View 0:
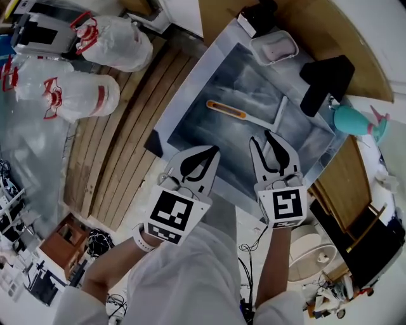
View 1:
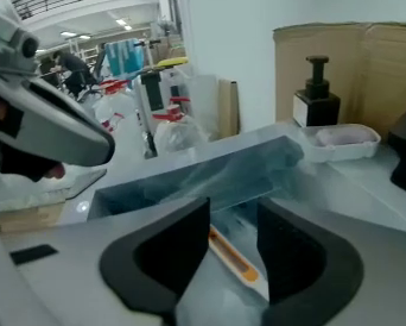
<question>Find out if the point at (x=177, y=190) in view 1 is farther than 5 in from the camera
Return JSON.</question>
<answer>{"value": true}</answer>
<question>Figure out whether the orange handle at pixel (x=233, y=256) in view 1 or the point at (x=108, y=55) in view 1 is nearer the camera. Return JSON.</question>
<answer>{"value": "orange handle at pixel (x=233, y=256) in view 1"}</answer>
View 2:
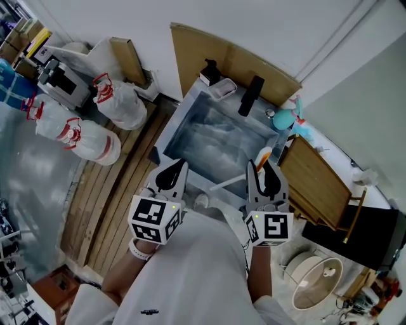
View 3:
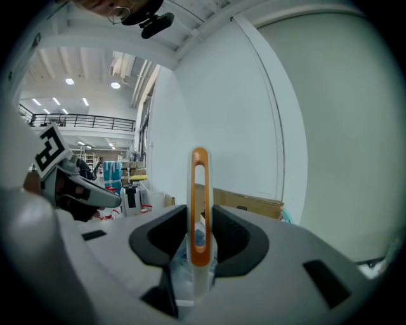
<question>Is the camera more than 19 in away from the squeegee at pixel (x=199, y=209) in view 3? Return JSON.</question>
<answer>{"value": true}</answer>
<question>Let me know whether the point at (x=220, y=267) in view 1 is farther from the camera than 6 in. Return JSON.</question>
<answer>{"value": true}</answer>
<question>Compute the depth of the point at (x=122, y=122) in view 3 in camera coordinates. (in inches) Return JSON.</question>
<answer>{"value_in": 175.6}</answer>
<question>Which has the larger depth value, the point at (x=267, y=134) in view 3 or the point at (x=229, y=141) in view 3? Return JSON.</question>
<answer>{"value": "point at (x=229, y=141) in view 3"}</answer>
